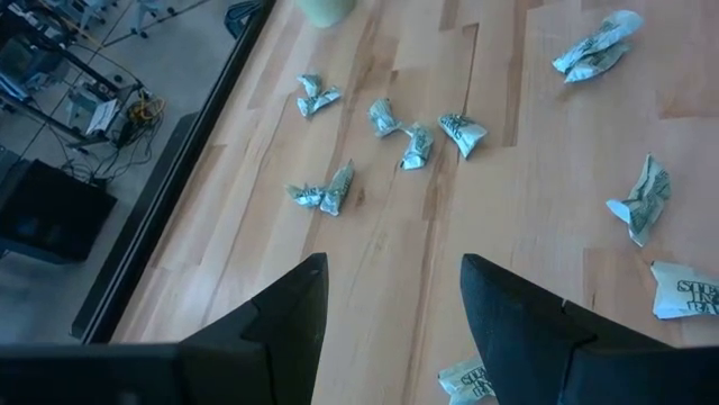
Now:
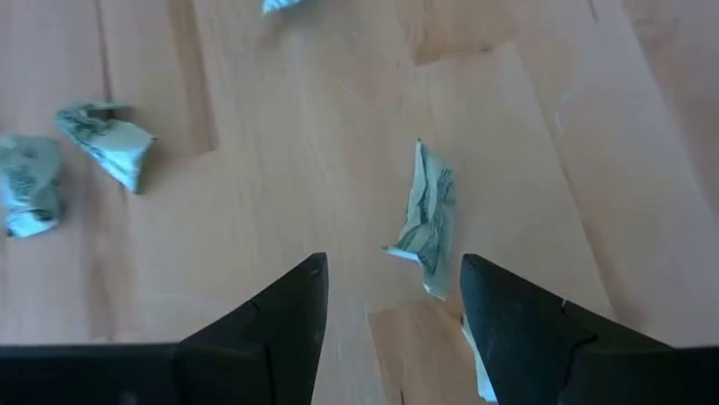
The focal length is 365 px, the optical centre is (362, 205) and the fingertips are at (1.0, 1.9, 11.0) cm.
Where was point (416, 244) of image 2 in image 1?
[631, 206]
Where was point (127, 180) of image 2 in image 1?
[466, 150]
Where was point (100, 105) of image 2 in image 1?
[462, 115]
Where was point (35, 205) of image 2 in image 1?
[421, 153]
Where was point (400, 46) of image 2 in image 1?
[651, 107]
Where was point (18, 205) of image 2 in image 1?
[414, 151]
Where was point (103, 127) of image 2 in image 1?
[464, 124]
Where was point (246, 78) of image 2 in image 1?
[542, 114]
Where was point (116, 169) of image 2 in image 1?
[464, 143]
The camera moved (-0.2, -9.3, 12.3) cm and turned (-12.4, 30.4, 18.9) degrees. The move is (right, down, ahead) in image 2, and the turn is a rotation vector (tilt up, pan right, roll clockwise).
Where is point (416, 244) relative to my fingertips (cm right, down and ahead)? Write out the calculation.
In image 1: (631, 206)
Lens distortion: small
With the camera's turn undone = (631, 206) rotated by (12.4, -30.4, -18.9) degrees = (384, 87)
Disparity in y = 87 - 244 = -157 px
Pixels from centre = 87 - 205 = -118 px
Depth = (focal length × move down - pixels from centre × move ahead) / disparity = (365 × (-9.3) - (-118) × 12.3) / (-157) = (-3394.5 - (-1451.4)) / (-157) = -1943.1 / (-157) = 12.4 cm
Right of the camera = (x - centre x) × depth / focal length = (416 - 362) × 12.4 / 365 = 1.8 cm
Down from the camera = (y - centre y) × depth / focal length = (244 - 205) × 12.4 / 365 = 1.3 cm
From the fingertips = (right, down, depth) - fingertips = (1.8, 1.3, 12.4) - (1.0, 1.9, 11.0) = (0.8, -0.6, 1.4) cm
Between the fingers? no
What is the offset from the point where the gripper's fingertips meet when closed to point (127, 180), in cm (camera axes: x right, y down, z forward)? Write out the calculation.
In image 1: (466, 150)
Lens distortion: small
With the camera's turn undone = (466, 150) rotated by (12.4, -30.4, -18.9) degrees = (231, 64)
Disparity in y = 64 - 180 = -116 px
Pixels from centre = 64 - 205 = -141 px
Depth = (focal length × move down - pixels from centre × move ahead) / disparity = (365 × (-9.3) - (-141) × 12.3) / (-116) = (-3394.5 - (-1734.3)) / (-116) = -1660.2 / (-116) = 14.3 cm
Right of the camera = (x - centre x) × depth / focal length = (127 - 362) × 14.3 / 365 = -9.2 cm
Down from the camera = (y - centre y) × depth / focal length = (180 - 205) × 14.3 / 365 = -1.0 cm
From the fingertips = (right, down, depth) - fingertips = (-9.2, -1.0, 14.3) - (1.0, 1.9, 11.0) = (-10.2, -2.9, 3.3) cm
Between the fingers? no
